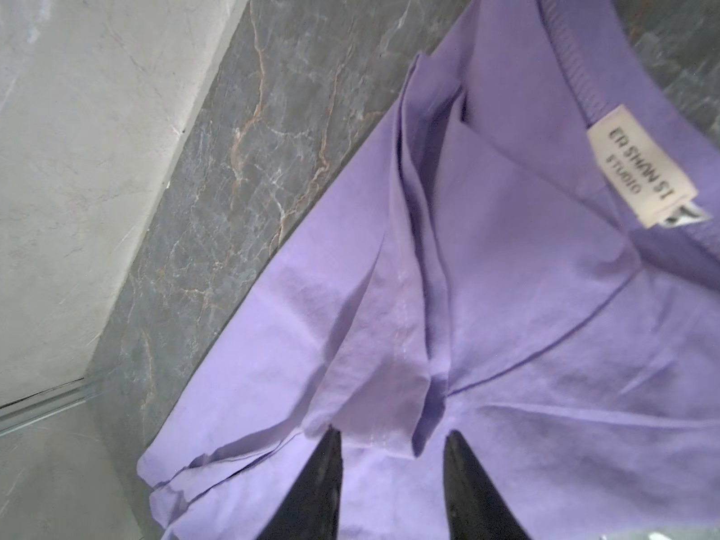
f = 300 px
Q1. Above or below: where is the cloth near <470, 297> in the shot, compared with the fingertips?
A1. Above.

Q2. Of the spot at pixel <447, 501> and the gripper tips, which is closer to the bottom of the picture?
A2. The spot at pixel <447, 501>.

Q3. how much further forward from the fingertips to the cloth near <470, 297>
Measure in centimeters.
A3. 6.0 centimeters.

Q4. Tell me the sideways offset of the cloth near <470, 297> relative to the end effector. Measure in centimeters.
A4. 3.8 centimeters to the right.

